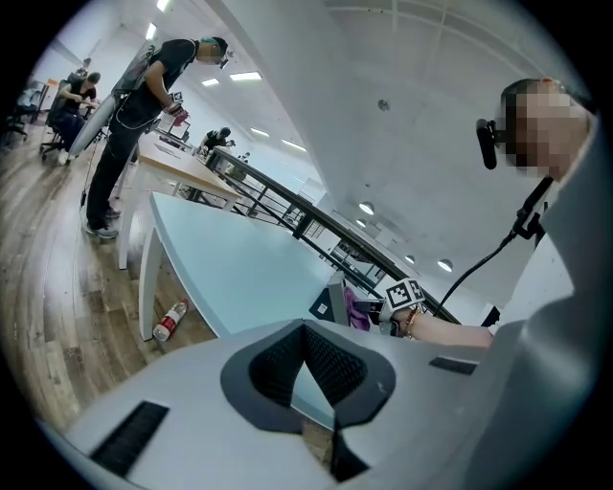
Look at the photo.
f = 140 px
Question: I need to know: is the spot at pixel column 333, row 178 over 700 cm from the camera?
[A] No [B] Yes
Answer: [A] No

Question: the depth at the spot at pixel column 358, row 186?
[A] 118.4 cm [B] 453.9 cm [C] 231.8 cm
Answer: [B] 453.9 cm

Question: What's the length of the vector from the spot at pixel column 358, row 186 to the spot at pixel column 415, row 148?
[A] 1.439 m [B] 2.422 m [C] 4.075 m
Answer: [B] 2.422 m

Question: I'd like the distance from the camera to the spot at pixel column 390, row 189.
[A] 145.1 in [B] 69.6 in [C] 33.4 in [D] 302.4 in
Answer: [A] 145.1 in

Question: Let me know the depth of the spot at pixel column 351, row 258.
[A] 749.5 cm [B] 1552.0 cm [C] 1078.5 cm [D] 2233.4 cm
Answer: [A] 749.5 cm

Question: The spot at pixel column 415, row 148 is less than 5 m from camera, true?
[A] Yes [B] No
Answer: [A] Yes

